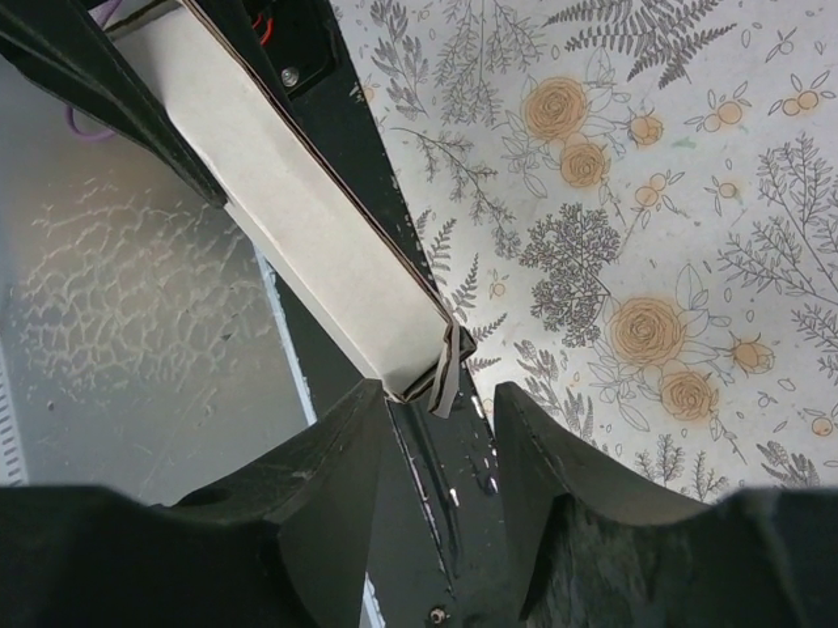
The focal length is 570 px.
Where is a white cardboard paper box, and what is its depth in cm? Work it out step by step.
Position in the image: (380, 314)
Opposite edges: (246, 233), (322, 170)
Span in the image = √((322 - 246)² + (233 - 170)²) = 99 px
Physical span ≈ 2.9 cm
Depth = focal length × physical span / span in the image = 570 × 2.9 / 99 = 16.7 cm
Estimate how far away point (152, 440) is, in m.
0.478
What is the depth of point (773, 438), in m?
0.294
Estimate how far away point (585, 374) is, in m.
0.335
